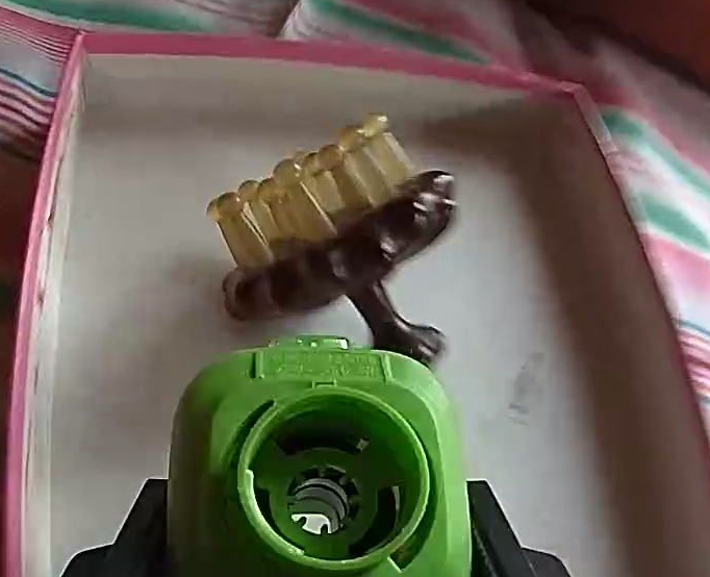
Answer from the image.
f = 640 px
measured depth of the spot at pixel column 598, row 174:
22.3 centimetres.
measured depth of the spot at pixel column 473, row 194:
22.9 centimetres.
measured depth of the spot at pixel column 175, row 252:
18.4 centimetres.
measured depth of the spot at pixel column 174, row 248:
18.5 centimetres.
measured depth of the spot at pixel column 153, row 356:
16.7 centimetres.
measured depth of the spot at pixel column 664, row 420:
18.6 centimetres.
